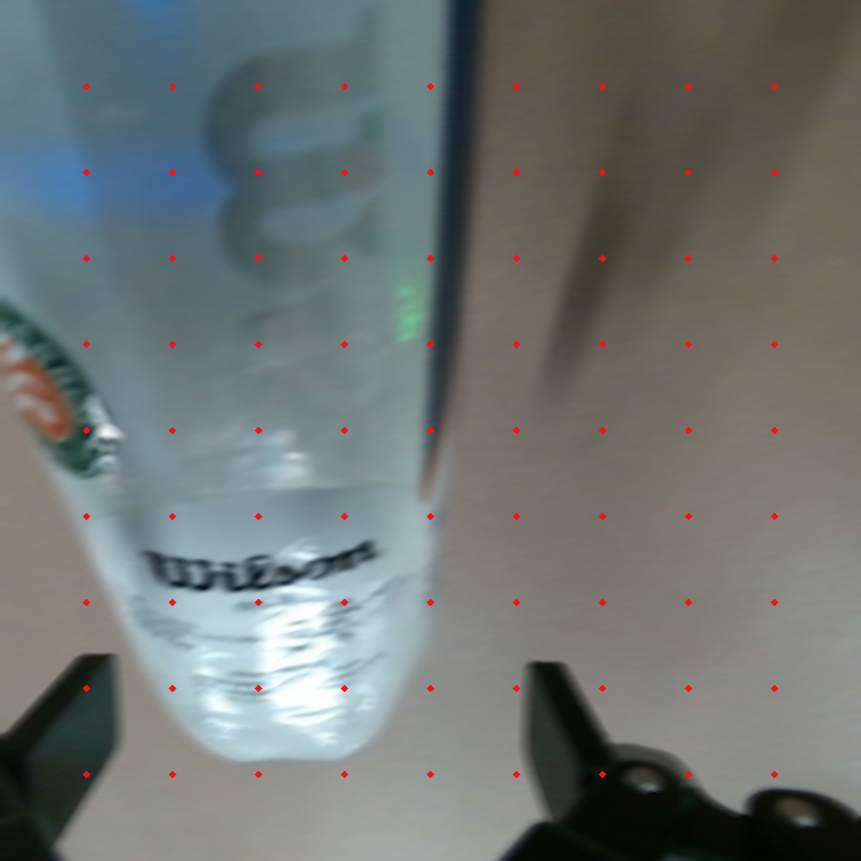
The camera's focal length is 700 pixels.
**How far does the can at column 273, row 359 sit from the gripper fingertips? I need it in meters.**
about 0.111 meters

